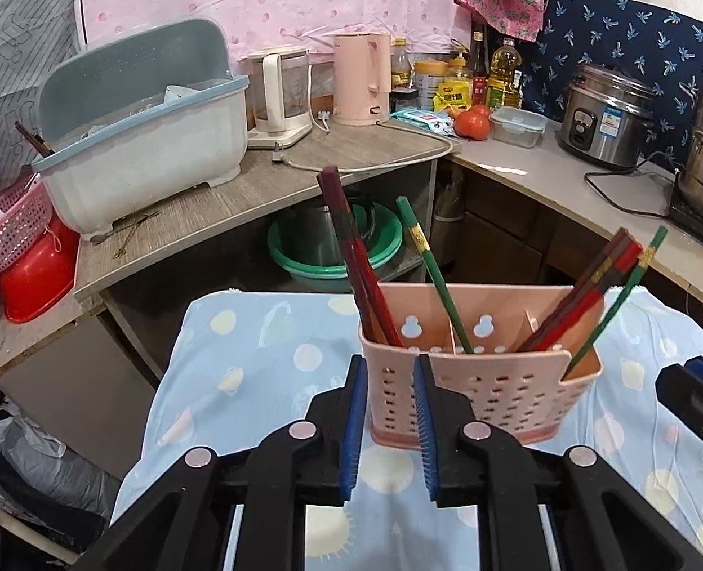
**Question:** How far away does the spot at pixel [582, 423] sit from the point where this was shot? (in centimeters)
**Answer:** 27.6 centimeters.

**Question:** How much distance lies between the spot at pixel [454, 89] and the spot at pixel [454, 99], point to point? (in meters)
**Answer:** 0.033 meters.

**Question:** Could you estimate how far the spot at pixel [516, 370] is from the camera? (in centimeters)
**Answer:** 19.8 centimeters.

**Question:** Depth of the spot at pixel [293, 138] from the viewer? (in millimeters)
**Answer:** 703 millimeters.

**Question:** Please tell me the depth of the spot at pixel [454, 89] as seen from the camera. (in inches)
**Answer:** 32.7 inches.

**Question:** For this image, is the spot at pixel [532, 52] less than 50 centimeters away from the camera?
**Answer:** No.

